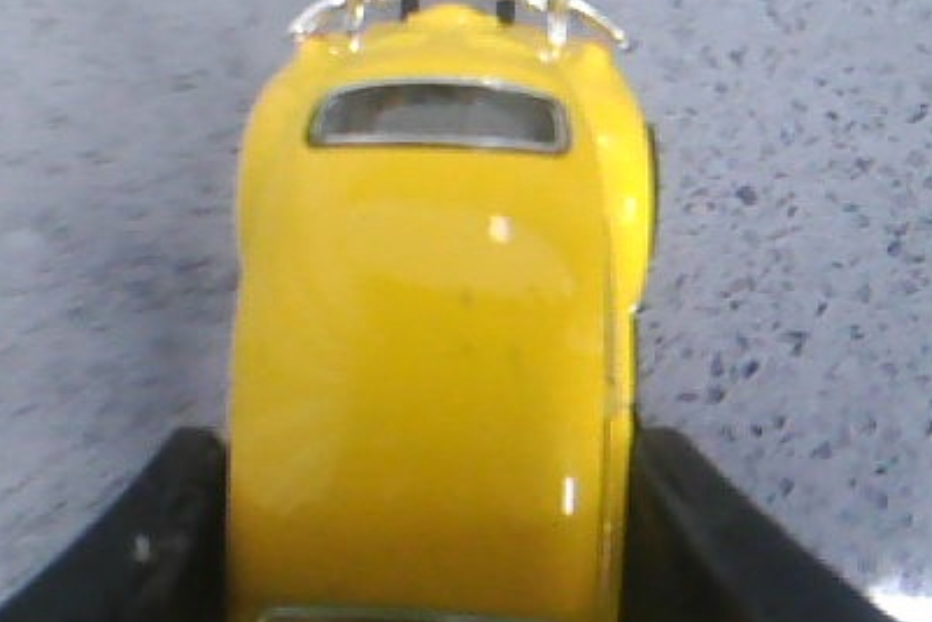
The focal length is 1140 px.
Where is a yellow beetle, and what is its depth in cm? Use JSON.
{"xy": [446, 215], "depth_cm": 10.4}
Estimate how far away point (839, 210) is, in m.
0.194
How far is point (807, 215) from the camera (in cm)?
19.5
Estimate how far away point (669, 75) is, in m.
0.204
